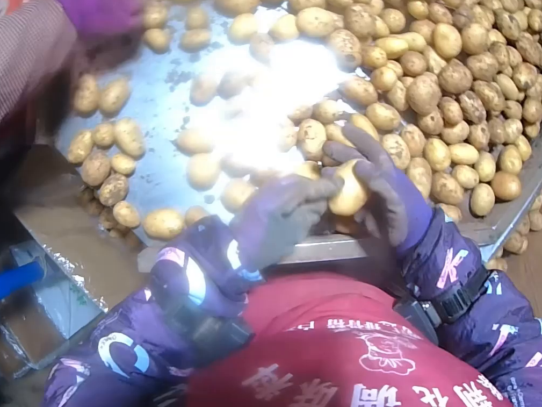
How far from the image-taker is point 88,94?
40.5 centimetres

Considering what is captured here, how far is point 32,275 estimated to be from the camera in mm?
708

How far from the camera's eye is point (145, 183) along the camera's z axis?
0.458 m

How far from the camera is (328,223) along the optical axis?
0.431m

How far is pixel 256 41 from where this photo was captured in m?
0.442

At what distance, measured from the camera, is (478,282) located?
0.963ft

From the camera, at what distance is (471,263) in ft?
0.977

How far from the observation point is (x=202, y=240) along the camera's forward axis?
328 millimetres

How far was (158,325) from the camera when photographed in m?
0.278
